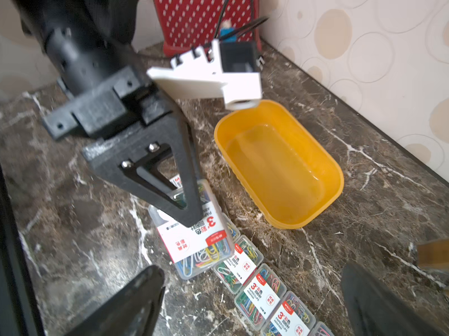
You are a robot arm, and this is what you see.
the shallow yellow plastic tub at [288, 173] lateral offset from jaws (mm) ... right by 72
axial distance tip to the shallow yellow plastic tub (mm) ... 291
